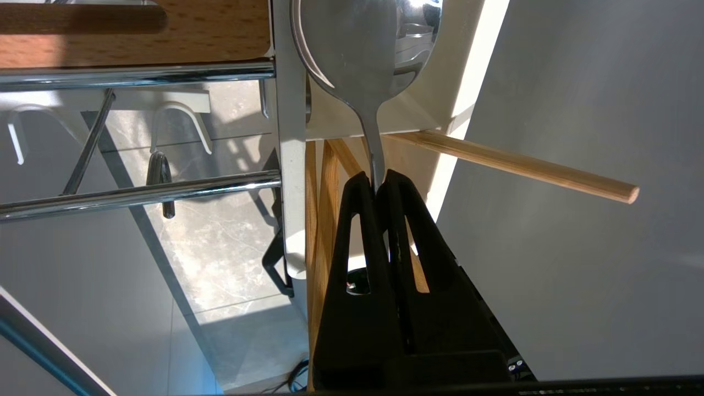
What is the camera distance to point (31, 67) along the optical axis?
99 millimetres

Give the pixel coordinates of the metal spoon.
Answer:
(363, 50)

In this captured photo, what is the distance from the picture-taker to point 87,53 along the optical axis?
9.9 centimetres
